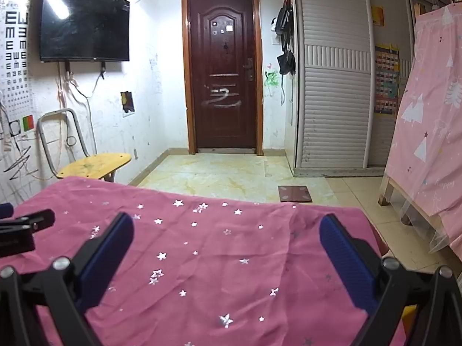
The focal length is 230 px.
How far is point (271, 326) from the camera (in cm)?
14.3
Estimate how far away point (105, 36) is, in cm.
128.6
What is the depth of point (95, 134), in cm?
141.9
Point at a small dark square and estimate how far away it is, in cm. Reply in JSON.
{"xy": [294, 194], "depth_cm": 180.5}
